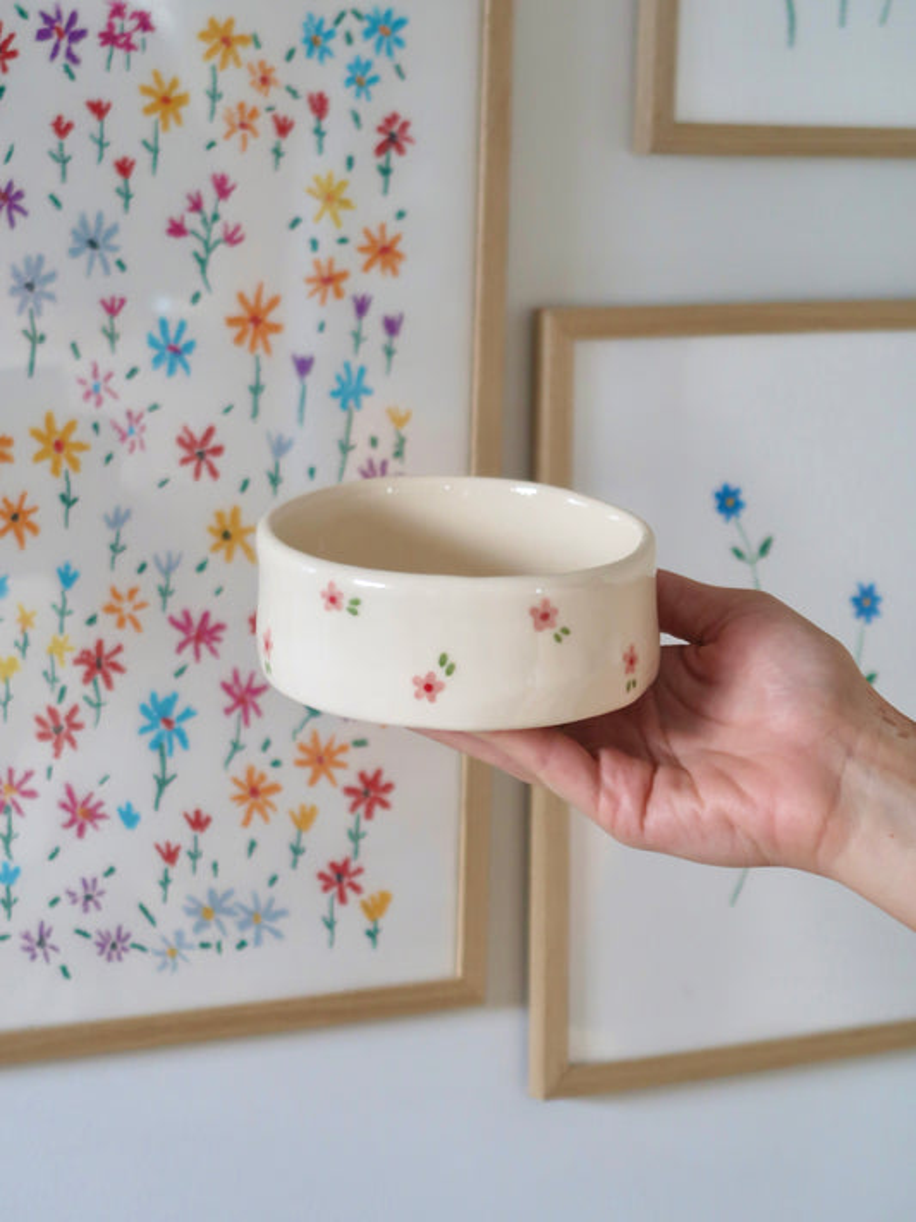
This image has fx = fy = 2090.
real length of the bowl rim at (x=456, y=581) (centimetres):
13
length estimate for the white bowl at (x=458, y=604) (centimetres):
13
